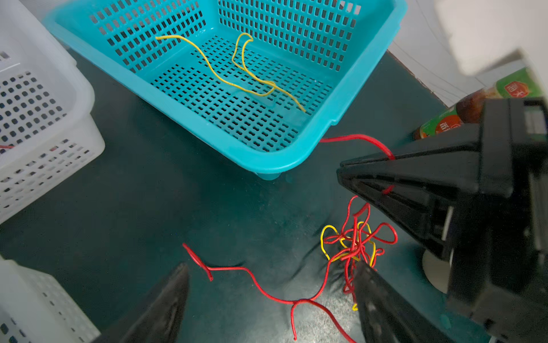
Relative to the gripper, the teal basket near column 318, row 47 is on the right.
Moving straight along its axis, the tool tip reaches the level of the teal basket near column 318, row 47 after 11.8 inches.
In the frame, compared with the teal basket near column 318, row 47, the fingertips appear lower.
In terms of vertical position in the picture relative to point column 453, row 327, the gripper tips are further up.
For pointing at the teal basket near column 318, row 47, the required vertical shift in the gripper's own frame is up.
